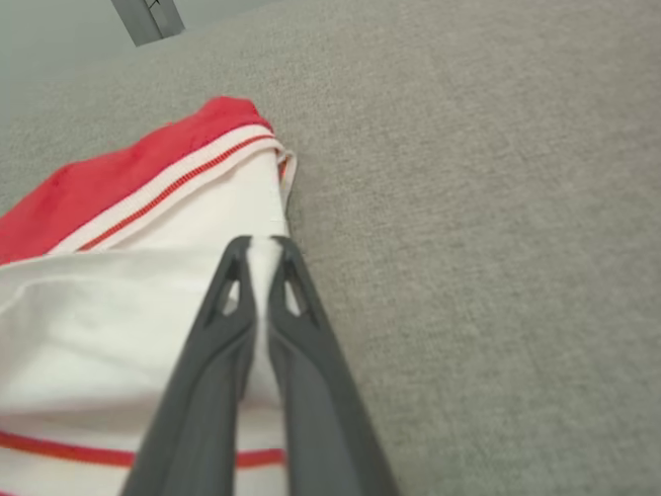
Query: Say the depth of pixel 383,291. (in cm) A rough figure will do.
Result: 14 centimetres or so.
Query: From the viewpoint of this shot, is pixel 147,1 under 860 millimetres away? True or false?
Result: true
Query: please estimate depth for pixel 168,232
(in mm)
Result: 139 millimetres, roughly.
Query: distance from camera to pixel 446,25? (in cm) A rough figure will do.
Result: Approximately 23 centimetres.
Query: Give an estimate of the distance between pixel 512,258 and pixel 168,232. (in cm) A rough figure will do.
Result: Estimated: 10 centimetres.
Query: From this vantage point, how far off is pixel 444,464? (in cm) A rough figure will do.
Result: It's about 11 centimetres away.
